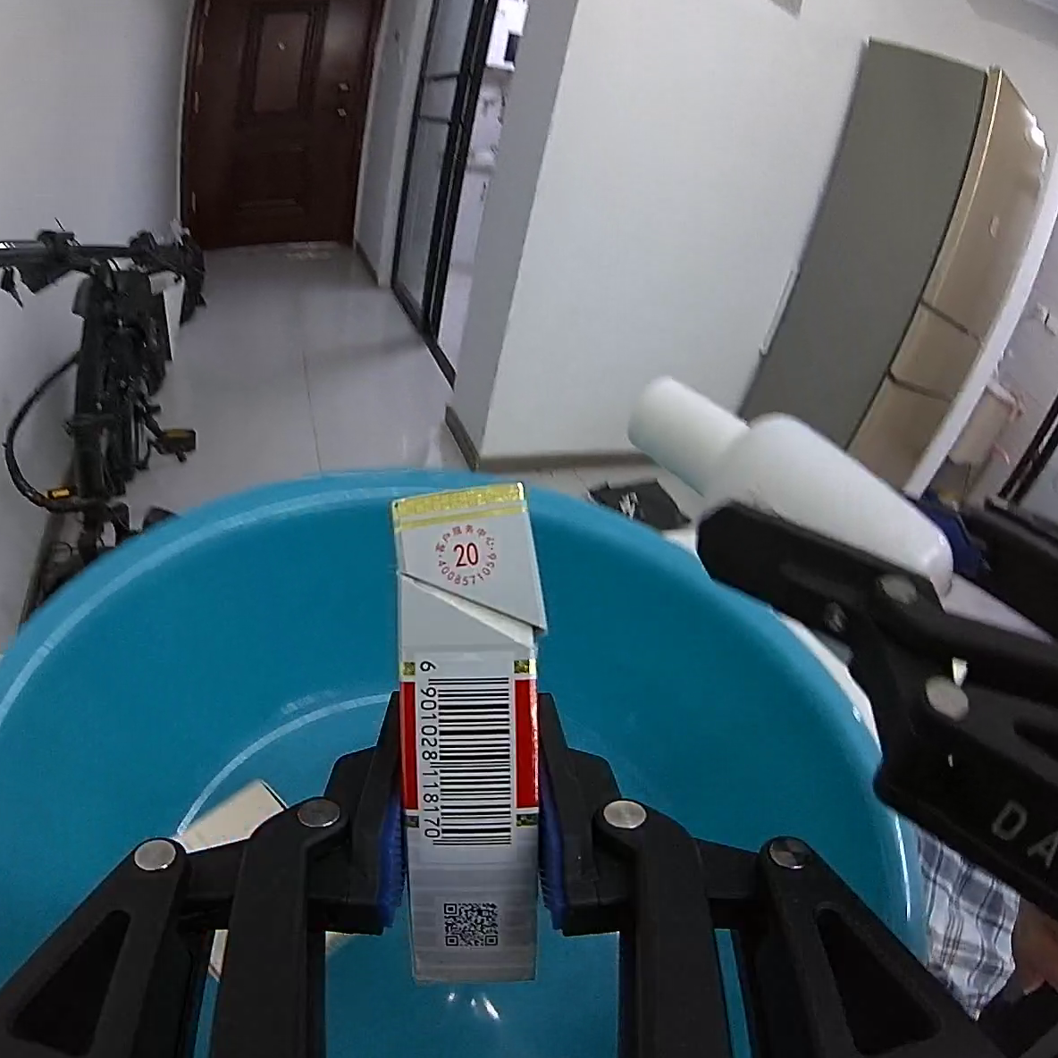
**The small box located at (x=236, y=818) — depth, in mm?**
201

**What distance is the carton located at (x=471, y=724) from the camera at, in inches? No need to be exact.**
3

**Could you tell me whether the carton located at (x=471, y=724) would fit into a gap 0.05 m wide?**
Yes.

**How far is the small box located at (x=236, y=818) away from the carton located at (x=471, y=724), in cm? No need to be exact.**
18

